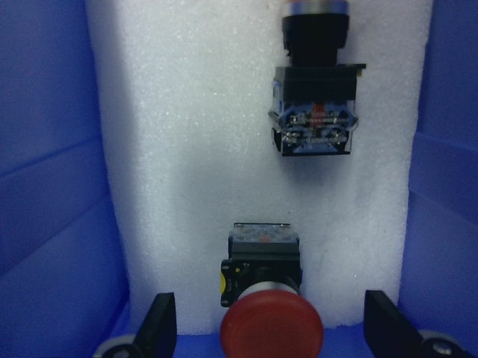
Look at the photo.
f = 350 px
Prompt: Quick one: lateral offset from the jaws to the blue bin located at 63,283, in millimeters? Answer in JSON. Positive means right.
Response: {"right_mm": -88}

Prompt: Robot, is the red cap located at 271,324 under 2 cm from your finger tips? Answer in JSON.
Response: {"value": false}

